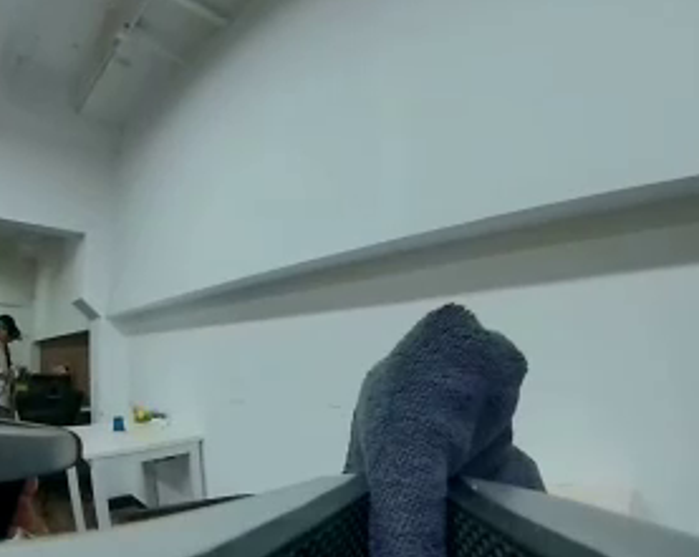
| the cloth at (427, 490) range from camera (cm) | 9 |
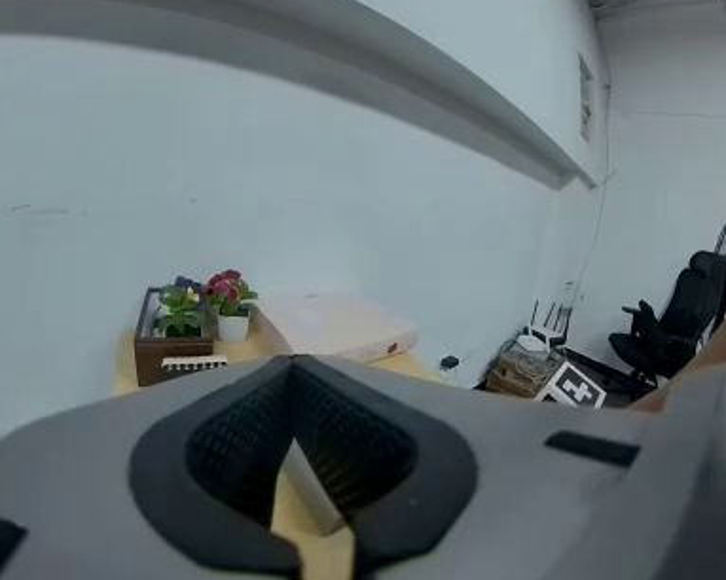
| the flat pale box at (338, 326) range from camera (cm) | 63 |
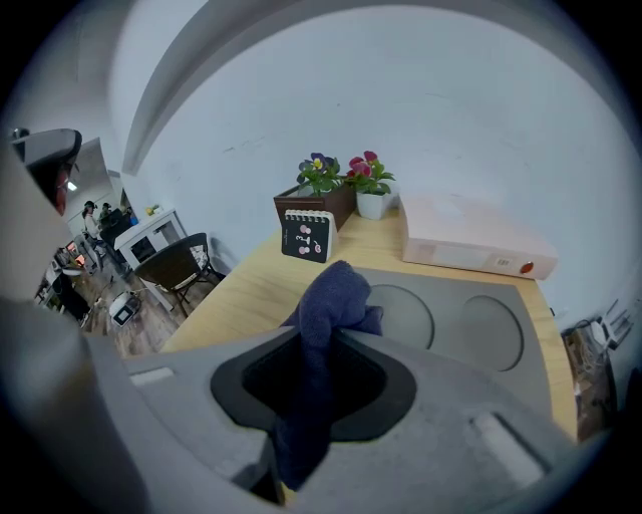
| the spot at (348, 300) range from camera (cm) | 10 |
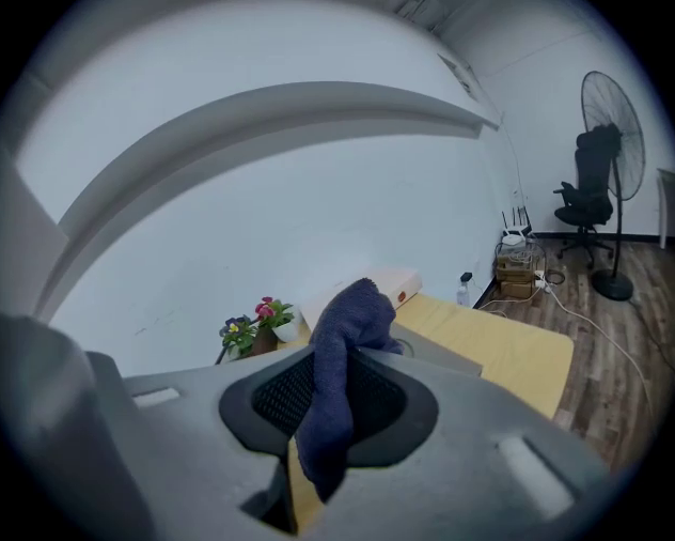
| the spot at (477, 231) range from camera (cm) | 97 |
